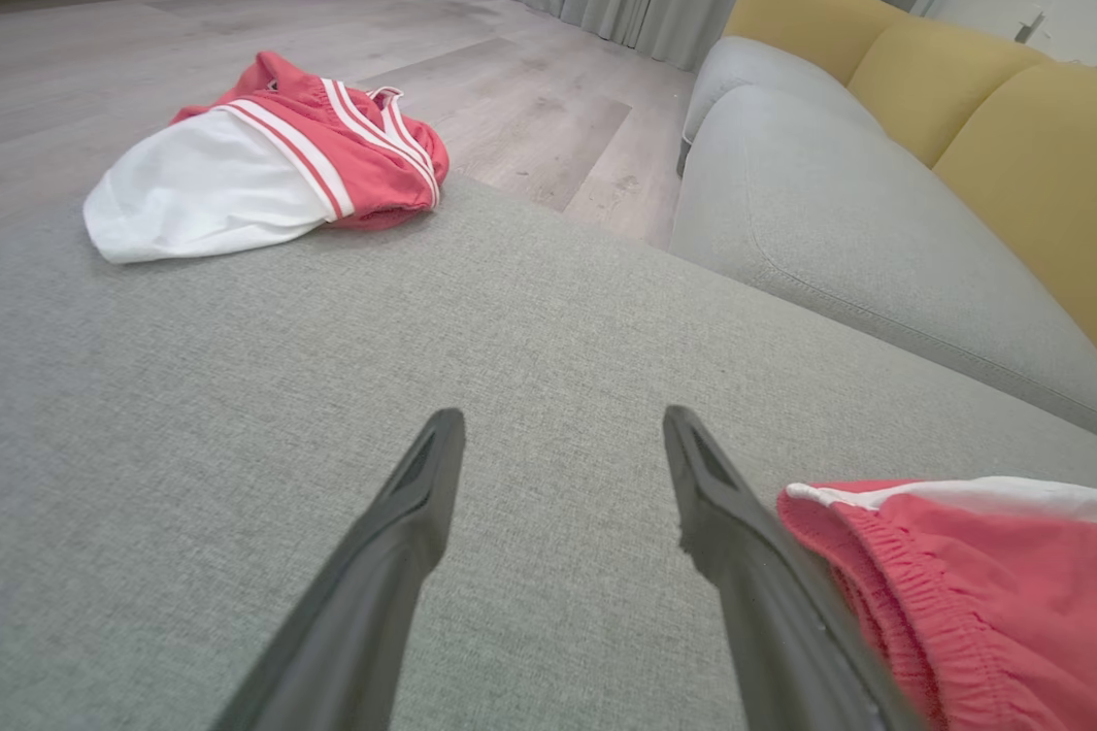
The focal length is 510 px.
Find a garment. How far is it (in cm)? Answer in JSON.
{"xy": [302, 155], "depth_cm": 27.5}
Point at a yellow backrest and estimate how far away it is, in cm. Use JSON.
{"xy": [1082, 160], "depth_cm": 87.0}
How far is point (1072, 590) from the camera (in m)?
0.206
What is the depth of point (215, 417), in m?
0.186
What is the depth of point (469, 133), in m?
1.411
